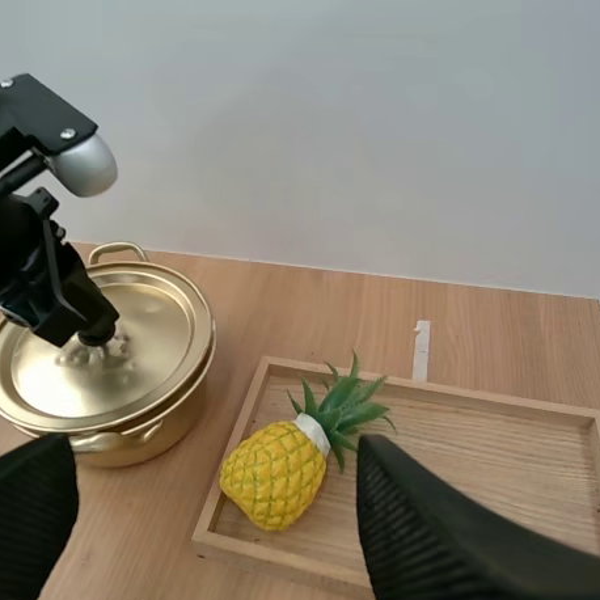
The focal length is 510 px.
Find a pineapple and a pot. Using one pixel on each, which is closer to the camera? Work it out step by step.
Pineapple: at (274, 472), depth ≈ 31.0 cm
Pot: at (126, 398), depth ≈ 34.7 cm
Compare the depths: 31.0 < 34.7
Closer: pineapple
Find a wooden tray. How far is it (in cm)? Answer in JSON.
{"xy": [529, 459], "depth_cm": 36.1}
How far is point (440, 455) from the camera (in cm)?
37.0
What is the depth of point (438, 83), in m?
0.381
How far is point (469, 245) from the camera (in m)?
0.475
